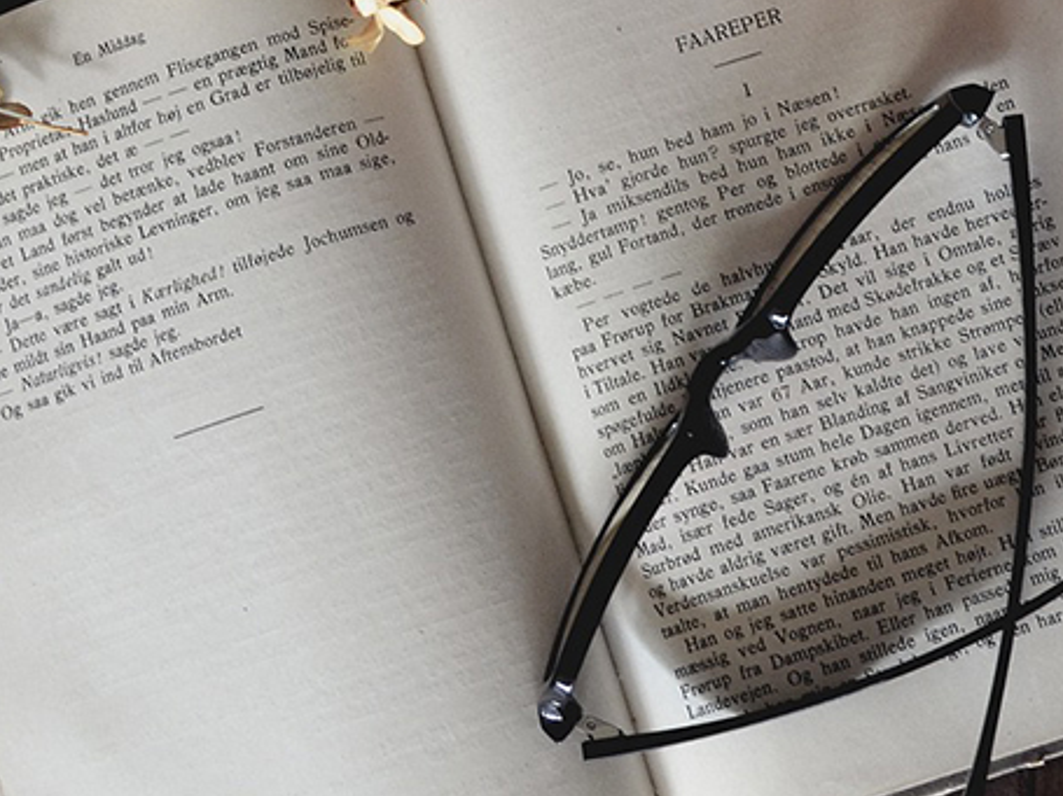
[request] depth from camera for the left book page @ (183,503)
In m, please.
[reply] roughly 0.51 m
[request] Say the depth of the glasses temple arm @ (1022,503). In m, please.
[reply] roughly 0.51 m
[request] Can you tell how far the right book page @ (912,332) is from the camera? In m, please.
[reply] roughly 0.52 m
[request] What is the distance between the right book page @ (912,332) and the left book page @ (183,503), measured point to point? In m, please.
[reply] roughly 0.14 m
[request] depth from camera for the eyeglasses @ (779,344)
In m, please.
[reply] roughly 0.51 m
[request] how far is it the glasses temple arm @ (1022,503) to the spot at (127,360)
In m, please.
[reply] roughly 0.17 m
